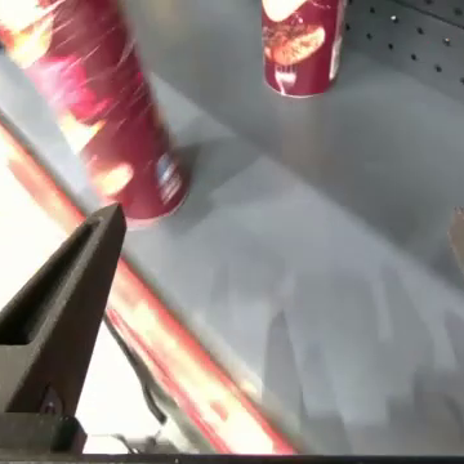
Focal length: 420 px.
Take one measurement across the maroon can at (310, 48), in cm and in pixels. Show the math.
True span ~ 6.6 cm
Edge pixels: (264, 48), (339, 48)
Span in pixels = 339 - 264 = 75 px
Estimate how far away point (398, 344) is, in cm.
25.5
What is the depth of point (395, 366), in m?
0.248
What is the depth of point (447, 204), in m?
0.315
